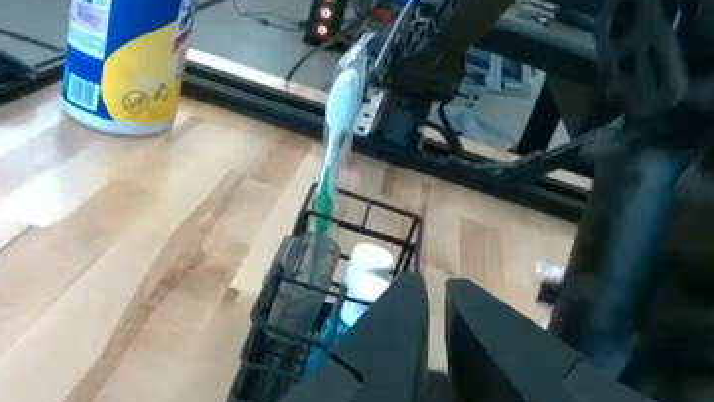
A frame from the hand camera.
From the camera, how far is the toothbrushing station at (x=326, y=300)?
34.6 cm.
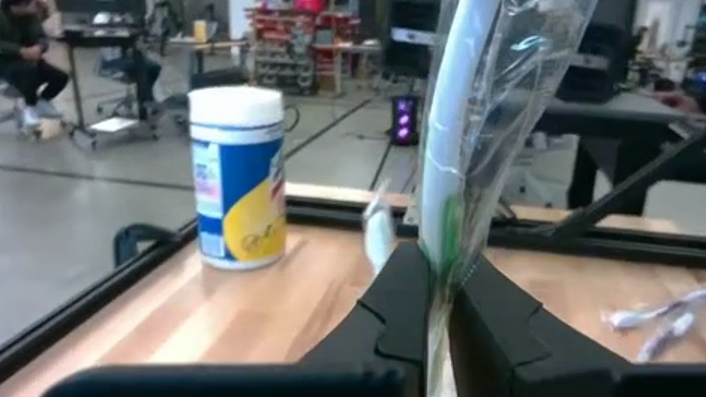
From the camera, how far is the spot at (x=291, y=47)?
499.4 cm.
